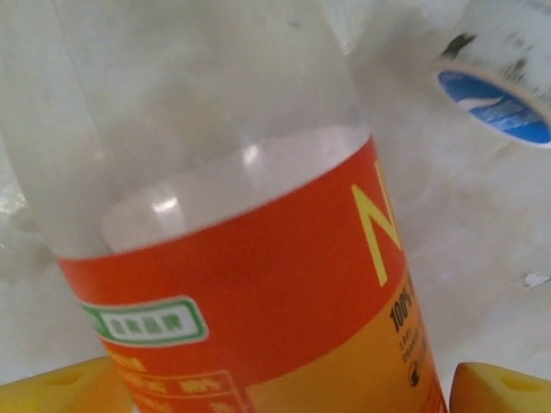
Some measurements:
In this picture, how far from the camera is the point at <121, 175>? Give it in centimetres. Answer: 10.3 centimetres or so.
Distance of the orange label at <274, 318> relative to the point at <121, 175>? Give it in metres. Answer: Best guess: 0.062 metres.
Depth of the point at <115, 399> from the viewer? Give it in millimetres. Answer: It's roughly 85 millimetres from the lens.
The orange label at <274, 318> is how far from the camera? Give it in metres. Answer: It's 0.057 metres away.
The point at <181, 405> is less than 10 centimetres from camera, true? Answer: Yep.
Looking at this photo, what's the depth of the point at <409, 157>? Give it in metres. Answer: The depth is 0.118 metres.
